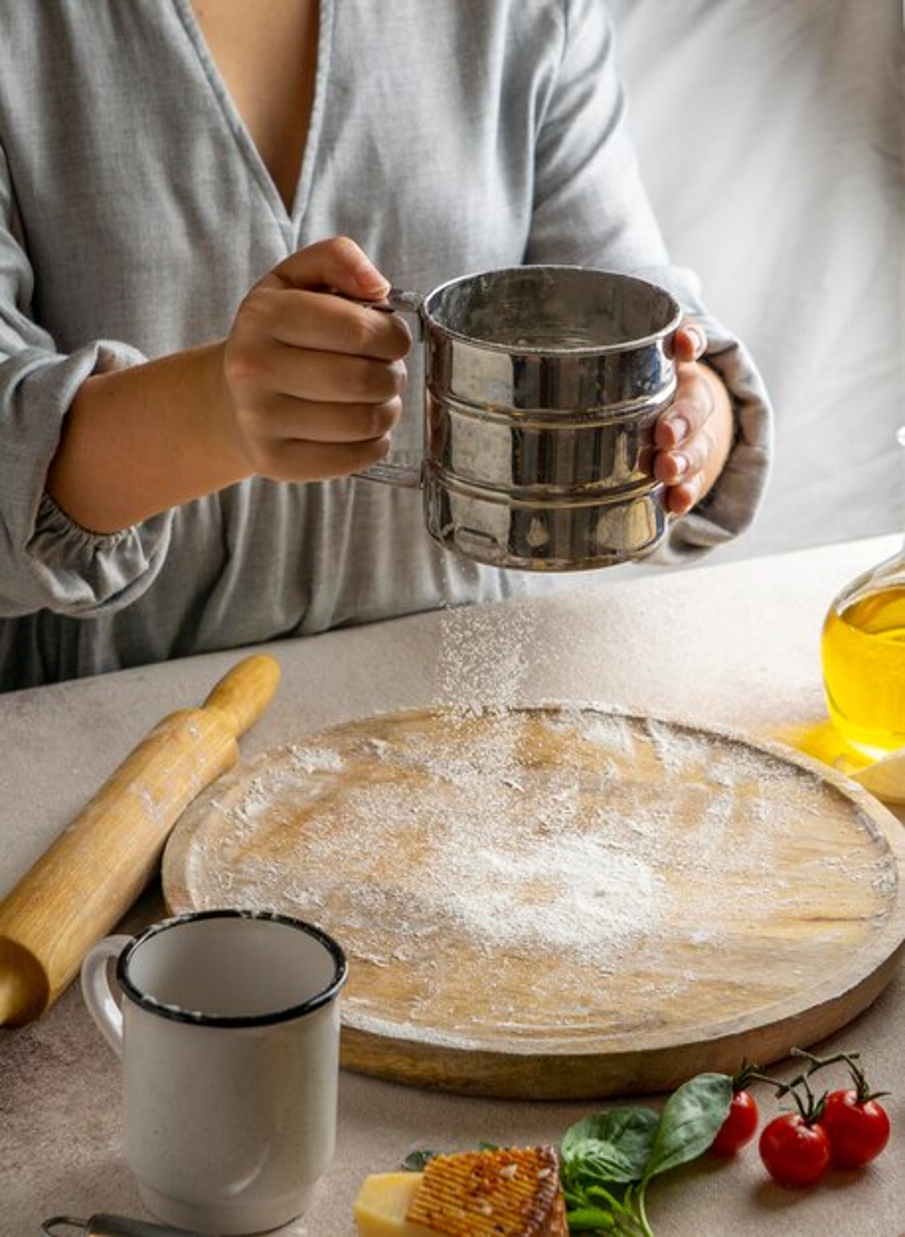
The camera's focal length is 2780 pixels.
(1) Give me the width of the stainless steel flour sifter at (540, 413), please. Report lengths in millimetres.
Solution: 88 mm.
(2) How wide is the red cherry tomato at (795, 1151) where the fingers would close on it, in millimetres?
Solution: 27 mm.
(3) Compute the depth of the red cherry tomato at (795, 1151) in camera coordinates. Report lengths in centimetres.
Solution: 100.6 cm.
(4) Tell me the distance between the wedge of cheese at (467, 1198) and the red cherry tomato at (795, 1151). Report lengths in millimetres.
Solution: 132 mm.
